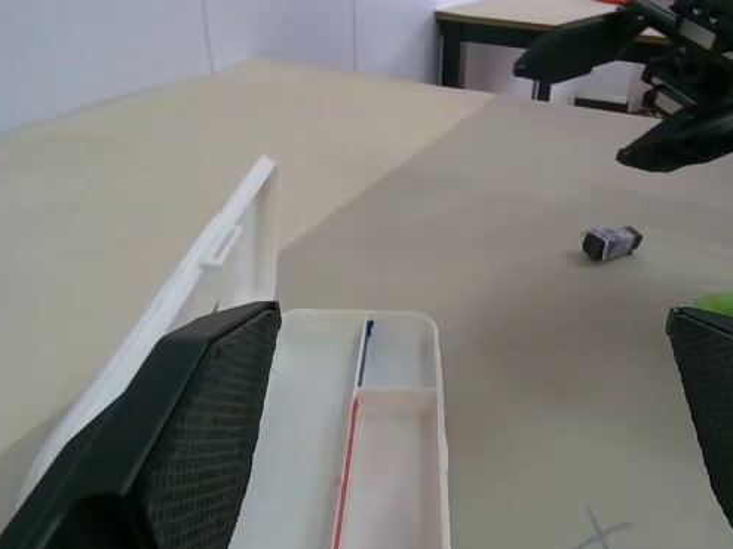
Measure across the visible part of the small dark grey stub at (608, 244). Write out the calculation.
True span ≈ 3.9 cm
Opposite edges: (582, 245), (640, 243)
Span in pixels = √((640 − 582)² + (245 − 243)²) = 58 px
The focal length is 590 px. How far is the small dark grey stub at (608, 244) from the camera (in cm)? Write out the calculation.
Depth = focal length × true span ÷ span in pixels = 590 × 3.9 ÷ 58 = 39.7 cm
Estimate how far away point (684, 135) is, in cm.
26.0
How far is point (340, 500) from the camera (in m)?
0.213
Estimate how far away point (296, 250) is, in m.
0.376
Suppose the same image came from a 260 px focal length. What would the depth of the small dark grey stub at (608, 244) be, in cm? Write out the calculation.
Depth = focal length × true span ÷ span in pixels = 260 × 3.9 ÷ 58 = 17.5 cm
